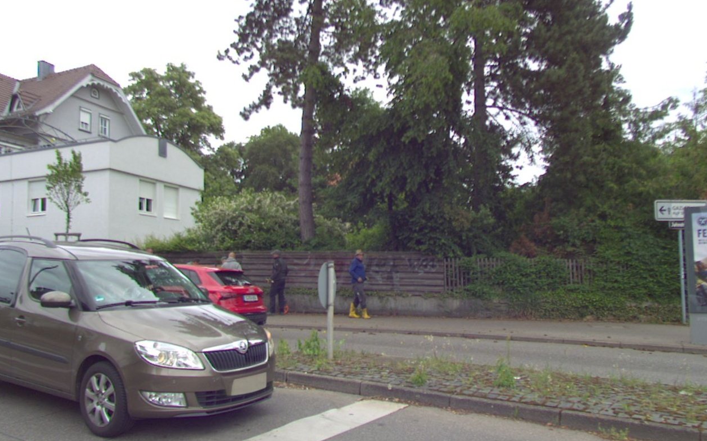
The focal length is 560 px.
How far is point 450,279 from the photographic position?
1537 cm

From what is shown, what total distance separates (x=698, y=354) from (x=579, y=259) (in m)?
5.50

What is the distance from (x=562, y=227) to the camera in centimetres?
1537

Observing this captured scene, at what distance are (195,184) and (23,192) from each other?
811 cm

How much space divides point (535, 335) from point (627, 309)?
4.93 meters

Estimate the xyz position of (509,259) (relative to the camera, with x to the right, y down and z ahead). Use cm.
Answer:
(419, 103, 1524)

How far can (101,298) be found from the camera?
4800 millimetres

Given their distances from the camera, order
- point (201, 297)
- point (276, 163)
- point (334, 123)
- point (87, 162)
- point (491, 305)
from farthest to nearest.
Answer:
1. point (276, 163)
2. point (87, 162)
3. point (334, 123)
4. point (491, 305)
5. point (201, 297)

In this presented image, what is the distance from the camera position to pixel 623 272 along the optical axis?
1517 cm

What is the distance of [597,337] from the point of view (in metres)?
11.4

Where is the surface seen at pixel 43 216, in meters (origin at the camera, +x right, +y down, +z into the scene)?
(-14.40, -0.20, 25.67)

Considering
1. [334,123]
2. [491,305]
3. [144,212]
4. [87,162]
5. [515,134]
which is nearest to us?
[491,305]

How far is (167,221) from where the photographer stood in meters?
28.0

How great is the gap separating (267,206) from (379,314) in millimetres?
5128

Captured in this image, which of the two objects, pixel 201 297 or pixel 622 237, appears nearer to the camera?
pixel 201 297

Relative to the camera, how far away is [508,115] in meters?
20.7

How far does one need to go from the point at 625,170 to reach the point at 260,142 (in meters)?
65.3

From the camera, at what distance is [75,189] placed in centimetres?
2103

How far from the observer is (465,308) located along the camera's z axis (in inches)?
596

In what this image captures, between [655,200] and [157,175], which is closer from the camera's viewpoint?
[655,200]

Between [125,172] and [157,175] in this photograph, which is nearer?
[125,172]

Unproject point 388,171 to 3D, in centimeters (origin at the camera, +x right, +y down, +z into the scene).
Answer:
(91, -124, 1477)

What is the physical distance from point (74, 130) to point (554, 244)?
33.7 meters
